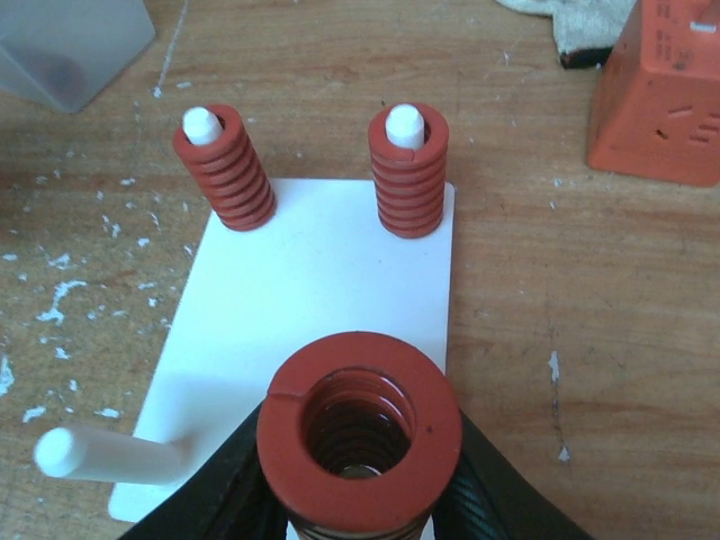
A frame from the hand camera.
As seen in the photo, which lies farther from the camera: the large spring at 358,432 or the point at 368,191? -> point at 368,191
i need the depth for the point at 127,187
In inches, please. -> 10.2
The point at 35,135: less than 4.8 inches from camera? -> No.
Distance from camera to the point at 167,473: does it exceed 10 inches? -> No.
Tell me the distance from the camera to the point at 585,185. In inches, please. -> 8.5
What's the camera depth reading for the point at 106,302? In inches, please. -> 8.7
